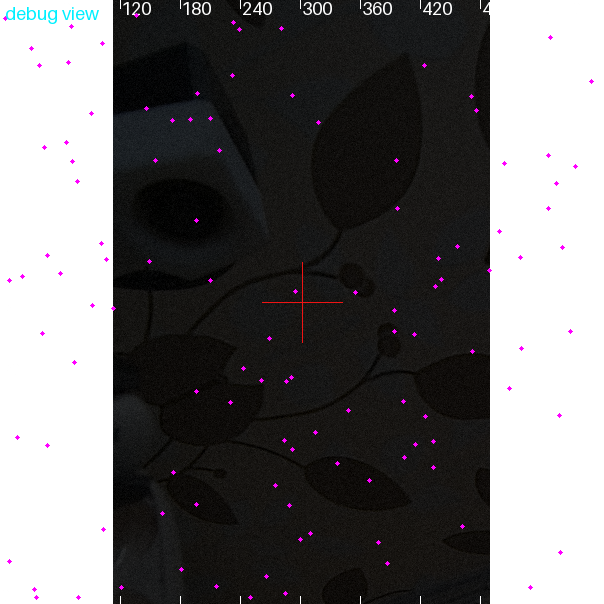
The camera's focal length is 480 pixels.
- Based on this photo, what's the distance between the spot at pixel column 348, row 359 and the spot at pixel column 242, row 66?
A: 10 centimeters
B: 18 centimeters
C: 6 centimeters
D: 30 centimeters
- D
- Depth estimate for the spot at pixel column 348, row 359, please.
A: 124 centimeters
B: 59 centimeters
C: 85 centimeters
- B
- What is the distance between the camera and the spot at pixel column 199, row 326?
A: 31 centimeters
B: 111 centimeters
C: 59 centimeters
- C
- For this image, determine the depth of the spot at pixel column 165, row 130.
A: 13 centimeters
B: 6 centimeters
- A
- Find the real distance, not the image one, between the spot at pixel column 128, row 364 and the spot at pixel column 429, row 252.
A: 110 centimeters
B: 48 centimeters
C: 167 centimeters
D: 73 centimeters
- B
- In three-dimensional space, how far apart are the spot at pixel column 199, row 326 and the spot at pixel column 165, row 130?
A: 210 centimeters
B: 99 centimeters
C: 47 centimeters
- C
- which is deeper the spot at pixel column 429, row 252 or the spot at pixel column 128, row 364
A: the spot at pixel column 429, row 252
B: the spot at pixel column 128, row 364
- A
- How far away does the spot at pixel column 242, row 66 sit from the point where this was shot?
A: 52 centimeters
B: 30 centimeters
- A
